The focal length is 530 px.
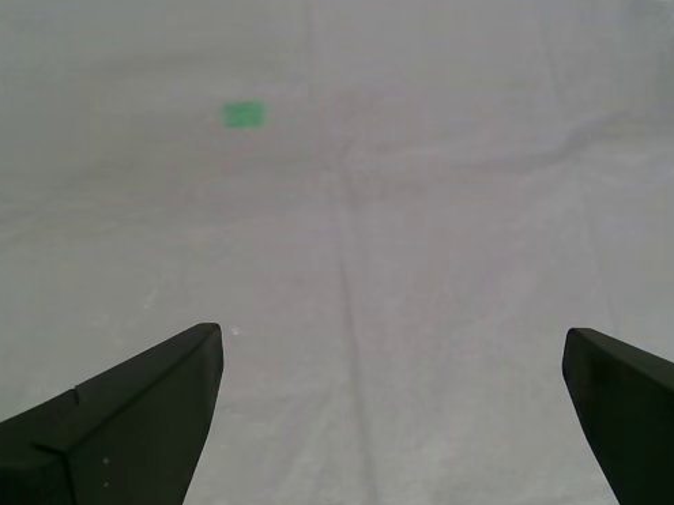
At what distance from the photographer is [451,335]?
332mm

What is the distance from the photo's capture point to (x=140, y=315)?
0.329 m

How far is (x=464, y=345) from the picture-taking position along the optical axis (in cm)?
33.1

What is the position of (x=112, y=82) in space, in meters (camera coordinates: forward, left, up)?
(0.369, 0.157, 0.119)

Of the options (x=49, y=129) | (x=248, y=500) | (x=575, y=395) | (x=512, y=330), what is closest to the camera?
(x=575, y=395)

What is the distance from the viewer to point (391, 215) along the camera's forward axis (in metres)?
0.351

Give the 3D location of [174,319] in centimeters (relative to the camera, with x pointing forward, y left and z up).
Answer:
(32.9, 10.1, -4.1)

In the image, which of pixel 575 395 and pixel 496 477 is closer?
pixel 575 395

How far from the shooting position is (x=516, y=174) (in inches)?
14.23

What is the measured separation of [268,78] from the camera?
1.228 ft

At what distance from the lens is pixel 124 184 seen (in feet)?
1.150

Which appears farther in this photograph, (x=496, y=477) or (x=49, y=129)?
(x=49, y=129)

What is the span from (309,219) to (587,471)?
0.763 feet

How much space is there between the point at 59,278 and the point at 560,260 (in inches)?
12.78

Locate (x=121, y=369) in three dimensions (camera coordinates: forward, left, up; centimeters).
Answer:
(8.2, 3.3, -1.8)

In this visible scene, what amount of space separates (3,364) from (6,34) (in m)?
0.232

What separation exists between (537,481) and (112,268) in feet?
0.961

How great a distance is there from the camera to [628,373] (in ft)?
0.275

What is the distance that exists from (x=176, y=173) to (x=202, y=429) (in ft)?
0.933

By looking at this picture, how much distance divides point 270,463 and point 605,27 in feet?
1.294

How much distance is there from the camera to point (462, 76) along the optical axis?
380 millimetres

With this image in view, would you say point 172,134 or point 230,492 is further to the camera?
point 172,134

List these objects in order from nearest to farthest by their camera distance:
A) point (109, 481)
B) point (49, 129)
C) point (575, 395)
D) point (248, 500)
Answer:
point (109, 481) < point (575, 395) < point (248, 500) < point (49, 129)
